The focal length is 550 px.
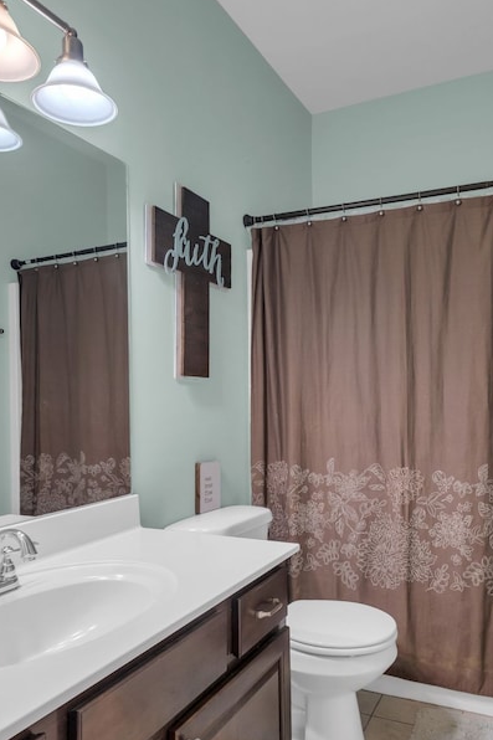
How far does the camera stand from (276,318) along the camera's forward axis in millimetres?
2321

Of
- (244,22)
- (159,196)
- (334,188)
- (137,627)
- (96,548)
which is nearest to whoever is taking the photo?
(137,627)

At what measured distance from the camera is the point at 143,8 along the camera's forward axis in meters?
1.80

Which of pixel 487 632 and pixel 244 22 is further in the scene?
pixel 244 22

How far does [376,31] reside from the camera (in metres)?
2.24

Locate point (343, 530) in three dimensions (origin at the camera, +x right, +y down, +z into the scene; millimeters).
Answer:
(393, 649, 2145)

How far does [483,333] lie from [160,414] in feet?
3.89

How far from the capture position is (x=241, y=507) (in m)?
2.03

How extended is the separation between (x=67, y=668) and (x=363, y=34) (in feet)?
7.95

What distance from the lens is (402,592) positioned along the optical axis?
6.64 feet

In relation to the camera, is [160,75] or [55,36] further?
[160,75]

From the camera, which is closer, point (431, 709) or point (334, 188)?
point (431, 709)

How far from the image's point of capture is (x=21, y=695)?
2.37 feet

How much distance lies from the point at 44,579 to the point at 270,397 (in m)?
1.27

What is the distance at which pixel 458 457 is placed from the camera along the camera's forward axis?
1.95 m

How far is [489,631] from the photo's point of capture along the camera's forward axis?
73.9 inches

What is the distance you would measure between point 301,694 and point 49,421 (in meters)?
1.22

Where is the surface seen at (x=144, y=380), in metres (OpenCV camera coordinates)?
(-0.31, 0.04, 1.75)

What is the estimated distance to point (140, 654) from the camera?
0.90 meters

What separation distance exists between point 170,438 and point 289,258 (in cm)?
93

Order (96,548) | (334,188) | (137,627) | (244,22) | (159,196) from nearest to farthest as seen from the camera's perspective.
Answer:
(137,627) < (96,548) < (159,196) < (244,22) < (334,188)

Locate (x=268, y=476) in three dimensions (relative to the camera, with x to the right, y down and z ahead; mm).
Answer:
(100, 452, 2295)

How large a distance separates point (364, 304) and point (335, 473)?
2.26 ft
